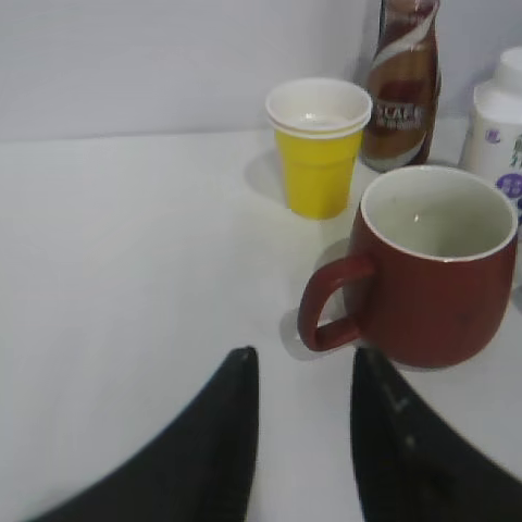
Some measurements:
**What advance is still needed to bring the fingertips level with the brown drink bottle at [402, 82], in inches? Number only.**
12.1

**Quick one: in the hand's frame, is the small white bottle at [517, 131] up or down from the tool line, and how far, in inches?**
0.9 up

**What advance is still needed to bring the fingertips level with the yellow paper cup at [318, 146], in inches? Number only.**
9.6

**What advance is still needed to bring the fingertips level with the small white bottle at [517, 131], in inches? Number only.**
8.8

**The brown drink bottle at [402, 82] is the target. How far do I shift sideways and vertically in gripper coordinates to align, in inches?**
3.0 right, 1.8 up

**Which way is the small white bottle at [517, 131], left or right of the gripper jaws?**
right

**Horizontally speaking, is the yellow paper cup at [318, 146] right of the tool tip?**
yes

